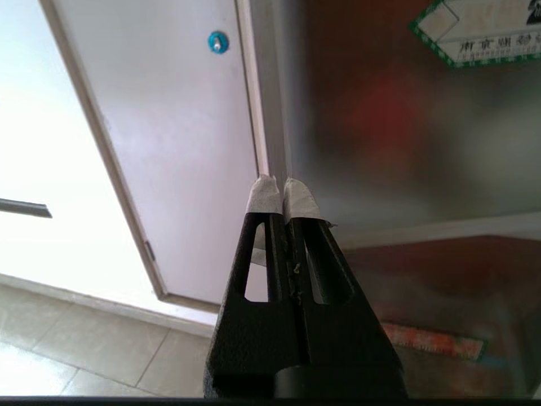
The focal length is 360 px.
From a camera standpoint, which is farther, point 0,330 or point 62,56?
point 0,330

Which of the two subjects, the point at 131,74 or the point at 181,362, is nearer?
the point at 131,74

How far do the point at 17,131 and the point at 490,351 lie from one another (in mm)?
1576

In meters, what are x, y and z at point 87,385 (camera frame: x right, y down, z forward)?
(-0.772, 0.767, 1.488)

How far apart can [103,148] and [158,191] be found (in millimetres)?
225

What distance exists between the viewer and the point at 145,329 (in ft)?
5.541

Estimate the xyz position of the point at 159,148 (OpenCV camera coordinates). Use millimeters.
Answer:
(-348, -170, 1123)

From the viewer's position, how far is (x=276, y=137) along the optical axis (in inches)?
19.51

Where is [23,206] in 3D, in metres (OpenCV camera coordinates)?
(-1.127, 0.016, 1.599)

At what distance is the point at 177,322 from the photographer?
64.65 inches

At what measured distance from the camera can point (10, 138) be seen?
1.270 metres

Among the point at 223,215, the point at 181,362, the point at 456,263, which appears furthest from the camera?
the point at 181,362

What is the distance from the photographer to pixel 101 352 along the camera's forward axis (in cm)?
160.8

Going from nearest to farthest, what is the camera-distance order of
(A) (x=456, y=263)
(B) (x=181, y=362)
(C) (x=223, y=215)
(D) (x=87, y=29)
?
(A) (x=456, y=263) < (D) (x=87, y=29) < (C) (x=223, y=215) < (B) (x=181, y=362)

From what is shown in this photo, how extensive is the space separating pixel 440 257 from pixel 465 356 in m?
0.336

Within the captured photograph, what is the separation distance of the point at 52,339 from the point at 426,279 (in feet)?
5.594

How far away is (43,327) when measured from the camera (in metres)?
1.748

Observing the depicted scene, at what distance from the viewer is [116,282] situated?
5.344 ft

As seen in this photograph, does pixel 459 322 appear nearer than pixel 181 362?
Yes

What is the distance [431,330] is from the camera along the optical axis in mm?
922

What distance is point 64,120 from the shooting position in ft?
3.748

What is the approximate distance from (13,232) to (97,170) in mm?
807

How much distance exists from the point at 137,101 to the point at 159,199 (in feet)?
1.169
